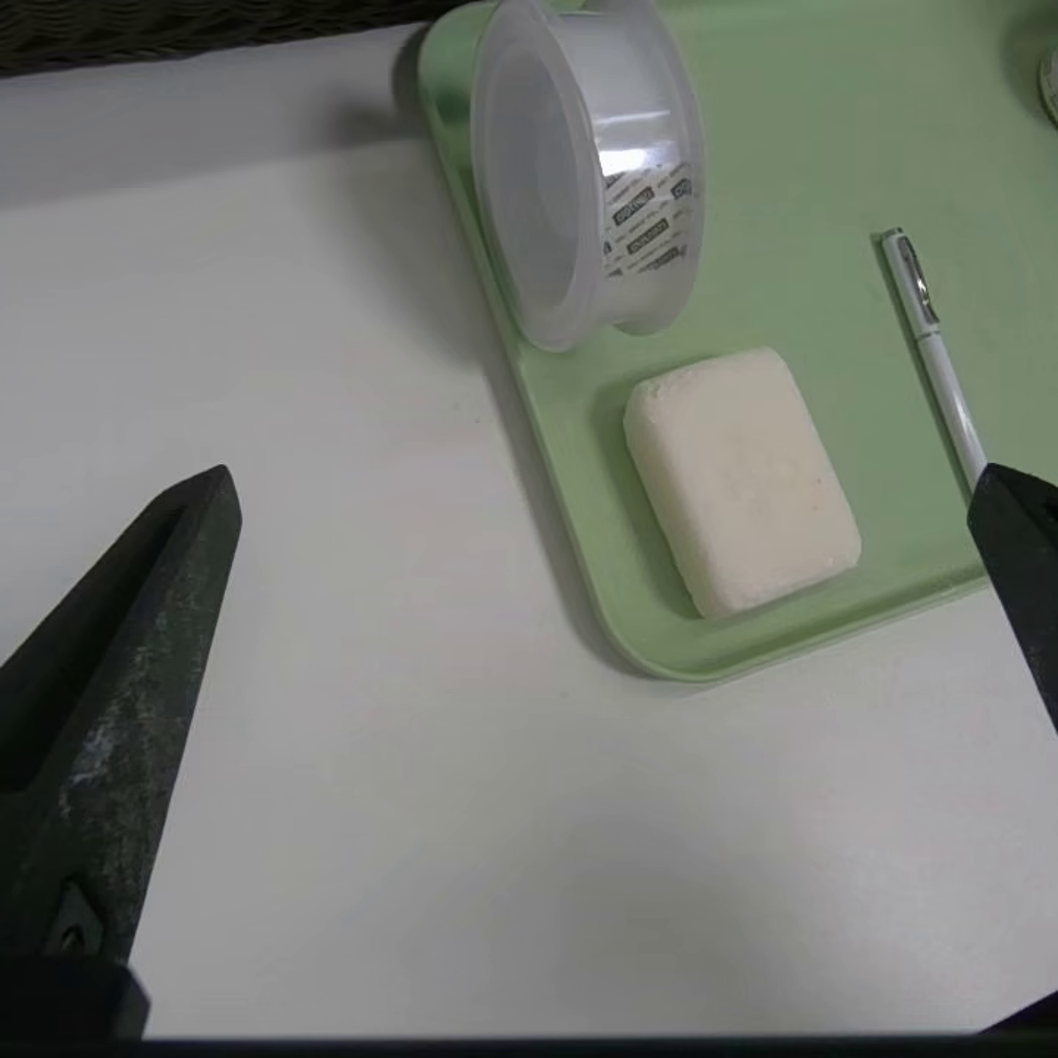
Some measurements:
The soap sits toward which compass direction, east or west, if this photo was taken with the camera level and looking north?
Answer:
East
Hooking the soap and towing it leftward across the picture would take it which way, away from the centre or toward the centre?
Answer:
Toward the centre
